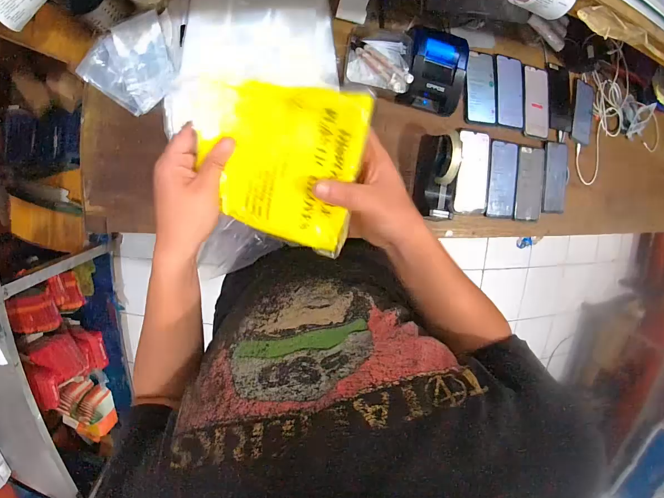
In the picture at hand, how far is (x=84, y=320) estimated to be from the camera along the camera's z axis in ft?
4.321

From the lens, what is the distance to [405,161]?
636 millimetres

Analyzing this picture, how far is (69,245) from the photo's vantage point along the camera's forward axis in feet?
3.678

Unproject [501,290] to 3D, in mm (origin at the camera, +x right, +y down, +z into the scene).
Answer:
(921, 244, 1696)

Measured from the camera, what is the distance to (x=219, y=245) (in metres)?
0.441

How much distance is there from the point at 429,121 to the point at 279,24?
0.347 meters

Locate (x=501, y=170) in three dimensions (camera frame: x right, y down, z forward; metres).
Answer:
(0.367, -0.157, 0.659)

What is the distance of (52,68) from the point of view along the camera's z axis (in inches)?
33.75

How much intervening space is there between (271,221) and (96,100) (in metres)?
0.554

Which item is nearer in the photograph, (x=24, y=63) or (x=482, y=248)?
(x=24, y=63)

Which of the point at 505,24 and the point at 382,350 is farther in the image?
the point at 505,24

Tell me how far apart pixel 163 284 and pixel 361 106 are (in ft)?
0.841

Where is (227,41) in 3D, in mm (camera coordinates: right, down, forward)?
(-183, -372, 517)

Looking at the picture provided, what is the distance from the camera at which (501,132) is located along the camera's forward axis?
0.643 meters

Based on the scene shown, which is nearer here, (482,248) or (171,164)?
(171,164)

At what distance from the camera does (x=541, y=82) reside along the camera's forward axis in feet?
2.044

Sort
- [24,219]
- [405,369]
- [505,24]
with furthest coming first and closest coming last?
[24,219], [505,24], [405,369]

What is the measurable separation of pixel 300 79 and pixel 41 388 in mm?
1493

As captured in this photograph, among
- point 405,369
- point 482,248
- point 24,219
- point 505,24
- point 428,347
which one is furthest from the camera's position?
point 482,248

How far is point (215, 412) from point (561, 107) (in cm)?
88.7

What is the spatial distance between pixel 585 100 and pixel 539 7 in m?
0.576

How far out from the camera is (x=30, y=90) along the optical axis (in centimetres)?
83.8

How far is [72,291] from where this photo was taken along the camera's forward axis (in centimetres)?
123.0
